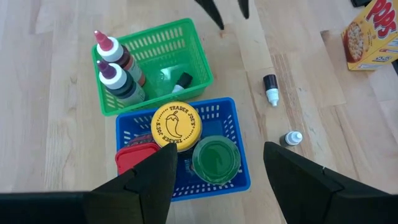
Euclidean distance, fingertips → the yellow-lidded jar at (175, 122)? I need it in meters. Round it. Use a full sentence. The gap from the gripper tips to the yellow-lidded jar at (175, 122) is around 0.09m.
